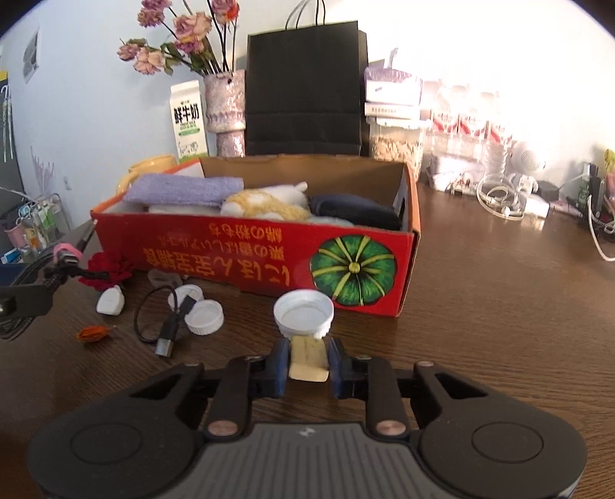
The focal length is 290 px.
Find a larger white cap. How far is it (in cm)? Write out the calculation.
Location: (302, 312)
Edges: (273, 314), (333, 314)
Size in the image = 333 - 273 = 60 px
True size ~ 4.0 cm
Depth = focal length * true size / size in the image = 290 * 4.0 / 60 = 19.3 cm
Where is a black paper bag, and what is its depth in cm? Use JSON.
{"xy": [304, 75], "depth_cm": 46.2}
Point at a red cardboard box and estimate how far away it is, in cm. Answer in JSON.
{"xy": [361, 265], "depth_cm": 18.6}
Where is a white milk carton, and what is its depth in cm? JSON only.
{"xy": [186, 108], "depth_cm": 52.0}
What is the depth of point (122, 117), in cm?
77.6
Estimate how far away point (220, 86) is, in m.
0.507
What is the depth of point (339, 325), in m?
0.203
